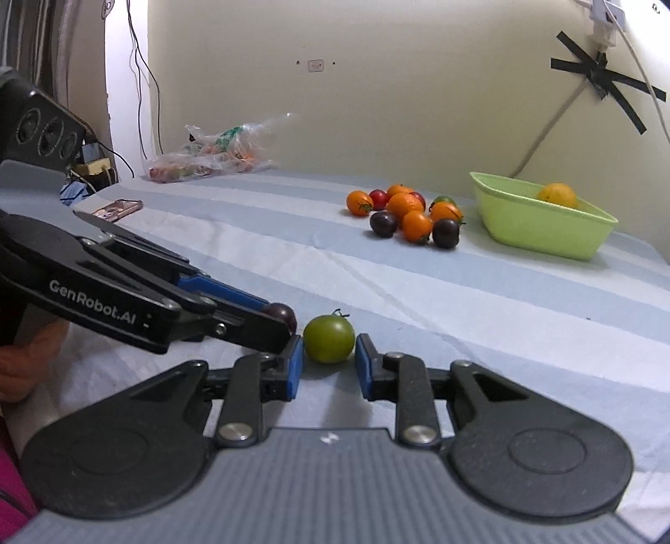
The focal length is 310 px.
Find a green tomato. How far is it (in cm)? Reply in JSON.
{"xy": [329, 338], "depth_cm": 14.3}
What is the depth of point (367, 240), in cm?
28.8
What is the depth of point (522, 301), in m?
0.197
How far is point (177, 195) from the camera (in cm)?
45.6
